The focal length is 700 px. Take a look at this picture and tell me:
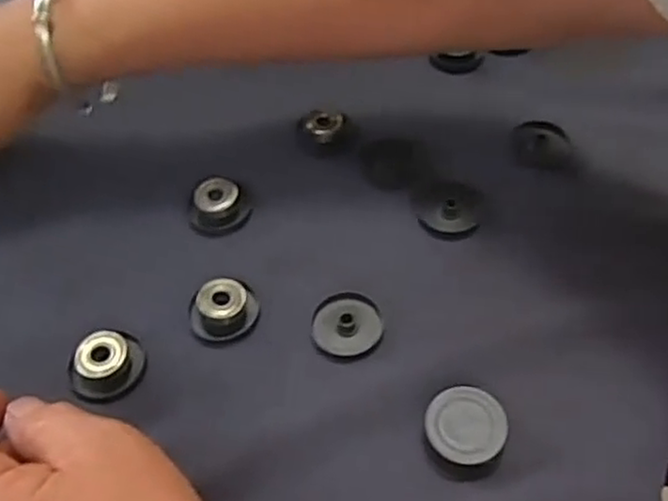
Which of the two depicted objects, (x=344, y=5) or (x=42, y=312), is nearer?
(x=344, y=5)

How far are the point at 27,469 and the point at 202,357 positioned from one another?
0.336 ft

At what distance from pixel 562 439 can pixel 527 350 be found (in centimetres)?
4.1

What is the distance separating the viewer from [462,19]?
0.978 feet

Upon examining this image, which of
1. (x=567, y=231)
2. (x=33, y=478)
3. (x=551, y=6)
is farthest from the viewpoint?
(x=567, y=231)

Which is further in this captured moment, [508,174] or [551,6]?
[508,174]

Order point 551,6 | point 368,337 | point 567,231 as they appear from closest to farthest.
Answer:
point 551,6 → point 368,337 → point 567,231

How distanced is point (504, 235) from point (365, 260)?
0.229ft

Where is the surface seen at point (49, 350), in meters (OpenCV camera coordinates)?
(-0.128, 0.045, 0.322)

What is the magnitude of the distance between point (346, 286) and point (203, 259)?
0.073 metres

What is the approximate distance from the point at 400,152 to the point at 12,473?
243 mm

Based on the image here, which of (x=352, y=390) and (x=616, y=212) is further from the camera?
(x=616, y=212)

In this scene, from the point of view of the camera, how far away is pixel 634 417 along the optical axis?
0.280m

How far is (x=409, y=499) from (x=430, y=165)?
17.9 cm

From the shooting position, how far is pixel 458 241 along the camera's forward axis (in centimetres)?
34.3

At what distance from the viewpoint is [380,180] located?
37.3 cm

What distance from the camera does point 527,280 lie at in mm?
324

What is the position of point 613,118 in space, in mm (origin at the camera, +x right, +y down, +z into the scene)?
(160, -75, 392)

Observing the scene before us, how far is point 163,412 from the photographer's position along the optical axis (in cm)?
29.8

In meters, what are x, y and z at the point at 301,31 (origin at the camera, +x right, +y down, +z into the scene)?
(-0.014, -0.097, 0.309)

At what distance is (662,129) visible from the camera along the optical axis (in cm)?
38.2

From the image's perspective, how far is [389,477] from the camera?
0.885 feet

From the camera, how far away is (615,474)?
0.871 ft
